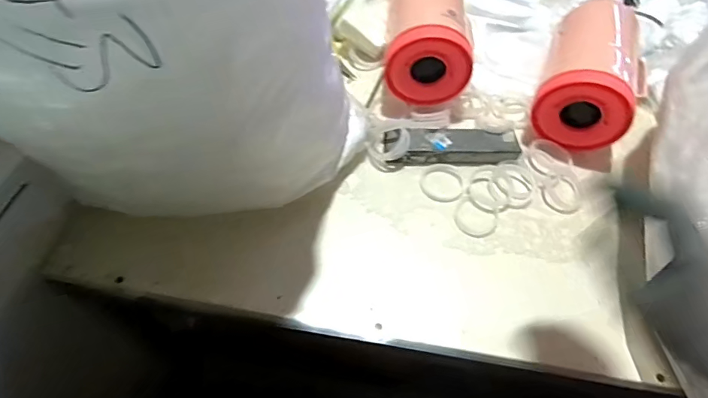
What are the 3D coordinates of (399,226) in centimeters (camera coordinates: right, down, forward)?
(6.0, 3.6, 57.5)

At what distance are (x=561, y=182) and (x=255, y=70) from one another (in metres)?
0.463

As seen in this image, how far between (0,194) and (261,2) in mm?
355

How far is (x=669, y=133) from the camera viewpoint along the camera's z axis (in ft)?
1.698

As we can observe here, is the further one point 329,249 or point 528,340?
point 329,249

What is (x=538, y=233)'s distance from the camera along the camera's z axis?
576 millimetres

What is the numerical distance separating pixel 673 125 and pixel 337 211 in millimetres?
420

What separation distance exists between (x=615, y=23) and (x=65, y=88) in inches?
29.91

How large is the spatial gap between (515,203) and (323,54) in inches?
13.43

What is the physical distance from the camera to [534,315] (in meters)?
0.498

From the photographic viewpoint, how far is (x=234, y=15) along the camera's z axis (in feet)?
1.019

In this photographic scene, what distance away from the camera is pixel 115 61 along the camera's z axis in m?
0.297

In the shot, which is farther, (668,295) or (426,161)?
(426,161)

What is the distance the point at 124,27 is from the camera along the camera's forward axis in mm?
277

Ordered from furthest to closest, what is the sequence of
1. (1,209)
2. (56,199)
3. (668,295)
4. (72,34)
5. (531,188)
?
(531,188)
(56,199)
(1,209)
(668,295)
(72,34)

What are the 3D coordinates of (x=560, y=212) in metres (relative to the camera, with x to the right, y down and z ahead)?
(0.281, 0.019, 0.592)

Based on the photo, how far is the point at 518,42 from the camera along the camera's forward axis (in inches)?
29.89

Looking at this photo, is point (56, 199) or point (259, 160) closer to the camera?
point (259, 160)

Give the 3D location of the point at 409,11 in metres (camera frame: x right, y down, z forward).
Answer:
(0.086, -0.289, 0.670)

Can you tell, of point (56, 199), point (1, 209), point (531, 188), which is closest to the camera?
point (1, 209)

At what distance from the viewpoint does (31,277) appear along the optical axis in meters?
0.482

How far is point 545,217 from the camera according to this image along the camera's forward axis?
0.590 m

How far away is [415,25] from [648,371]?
1.680 feet
